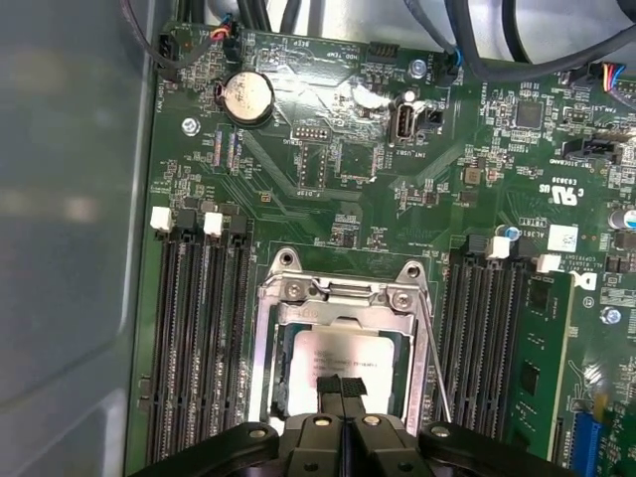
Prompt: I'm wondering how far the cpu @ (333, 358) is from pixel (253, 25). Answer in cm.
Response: The distance is about 15.4 cm.

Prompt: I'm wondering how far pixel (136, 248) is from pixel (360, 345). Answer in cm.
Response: The distance is about 10.4 cm.

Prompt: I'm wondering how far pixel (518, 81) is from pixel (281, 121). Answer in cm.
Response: The distance is about 10.7 cm.

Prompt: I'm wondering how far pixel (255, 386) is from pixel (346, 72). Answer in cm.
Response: The distance is about 14.4 cm.

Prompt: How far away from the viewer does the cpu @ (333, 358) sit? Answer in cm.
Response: Looks like 16.8 cm.

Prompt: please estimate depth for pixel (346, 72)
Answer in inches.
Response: Maybe 6.7 in.

